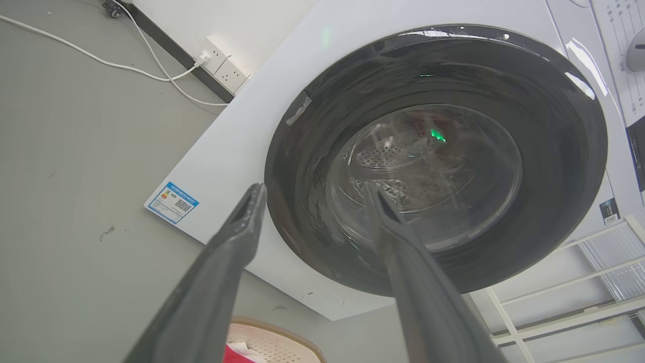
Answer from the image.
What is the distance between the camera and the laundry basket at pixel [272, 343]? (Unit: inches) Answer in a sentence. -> The camera is separated from the laundry basket at pixel [272, 343] by 19.3 inches.
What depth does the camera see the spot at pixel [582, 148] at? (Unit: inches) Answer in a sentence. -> Looking through the camera, the spot at pixel [582, 148] is about 12.2 inches away.
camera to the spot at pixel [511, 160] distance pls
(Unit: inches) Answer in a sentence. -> From the lens, the spot at pixel [511, 160] is about 14.2 inches away.
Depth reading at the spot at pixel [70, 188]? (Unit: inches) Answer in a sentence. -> The z-distance from the camera to the spot at pixel [70, 188] is 18.7 inches.
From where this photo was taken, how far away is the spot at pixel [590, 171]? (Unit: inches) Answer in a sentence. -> The spot at pixel [590, 171] has a depth from the camera of 12.8 inches.
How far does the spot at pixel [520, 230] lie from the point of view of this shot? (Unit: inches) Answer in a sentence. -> In camera coordinates, the spot at pixel [520, 230] has a depth of 15.9 inches.
